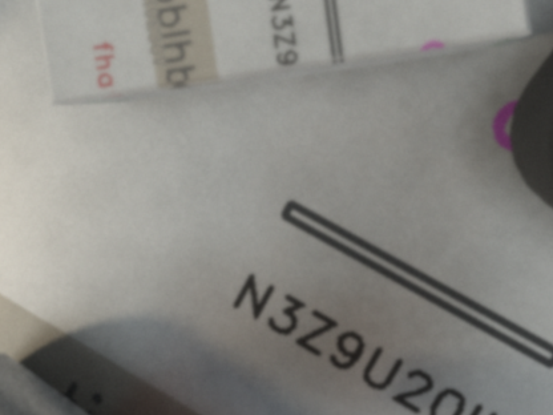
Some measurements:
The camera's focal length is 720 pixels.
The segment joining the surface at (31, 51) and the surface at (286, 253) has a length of 69 millimetres.
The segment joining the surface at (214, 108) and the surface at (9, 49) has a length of 47 millimetres.
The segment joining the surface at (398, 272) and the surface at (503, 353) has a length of 26 millimetres.
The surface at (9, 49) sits 149 millimetres from the camera.
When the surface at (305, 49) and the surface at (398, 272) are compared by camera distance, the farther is the surface at (398, 272).
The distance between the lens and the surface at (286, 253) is 149 millimetres.
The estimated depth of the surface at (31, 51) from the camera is 149 millimetres.
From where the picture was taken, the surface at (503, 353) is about 147 millimetres away.
